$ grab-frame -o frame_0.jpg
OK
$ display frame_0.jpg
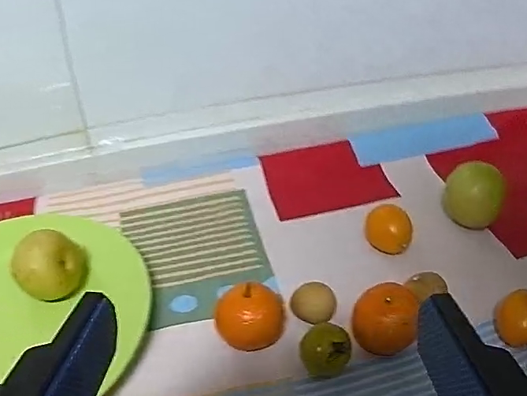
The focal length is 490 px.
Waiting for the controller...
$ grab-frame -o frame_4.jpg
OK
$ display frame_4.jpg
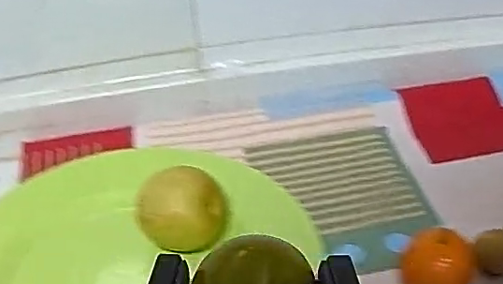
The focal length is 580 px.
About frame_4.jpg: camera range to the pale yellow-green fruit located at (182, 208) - 30.8 cm
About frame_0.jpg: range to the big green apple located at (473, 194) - 33.3 cm
